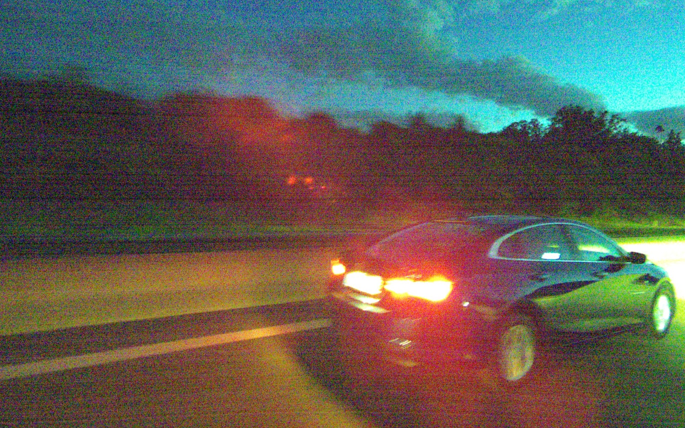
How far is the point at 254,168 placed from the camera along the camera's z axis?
3472 centimetres

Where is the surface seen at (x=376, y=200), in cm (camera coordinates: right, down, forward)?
(325, -119, 3505)

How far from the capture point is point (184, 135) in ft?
112

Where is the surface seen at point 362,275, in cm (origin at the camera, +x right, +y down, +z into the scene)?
(15, 43, 271)

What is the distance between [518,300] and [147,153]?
2794 cm

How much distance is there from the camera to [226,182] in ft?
101

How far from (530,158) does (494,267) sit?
252ft

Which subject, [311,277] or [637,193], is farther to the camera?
[637,193]

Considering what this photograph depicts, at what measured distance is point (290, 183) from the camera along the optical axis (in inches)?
1210

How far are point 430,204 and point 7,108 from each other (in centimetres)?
3803

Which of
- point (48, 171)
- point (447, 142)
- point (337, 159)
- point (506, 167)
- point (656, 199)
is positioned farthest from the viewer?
point (656, 199)

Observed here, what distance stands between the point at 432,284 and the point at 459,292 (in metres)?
0.22

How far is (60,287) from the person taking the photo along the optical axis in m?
4.61

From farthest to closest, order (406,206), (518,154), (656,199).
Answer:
(656,199) → (518,154) → (406,206)

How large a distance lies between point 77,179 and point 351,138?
30117 millimetres

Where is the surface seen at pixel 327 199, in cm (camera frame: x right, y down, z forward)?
(-132, -122, 3200)

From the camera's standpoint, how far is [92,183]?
81.9 feet

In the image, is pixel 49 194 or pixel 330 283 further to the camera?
pixel 49 194

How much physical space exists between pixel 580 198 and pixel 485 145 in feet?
53.4

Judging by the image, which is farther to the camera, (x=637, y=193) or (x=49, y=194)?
(x=637, y=193)

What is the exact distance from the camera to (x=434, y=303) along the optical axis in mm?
2576

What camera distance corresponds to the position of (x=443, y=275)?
279 centimetres

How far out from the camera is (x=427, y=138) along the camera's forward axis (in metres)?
53.0
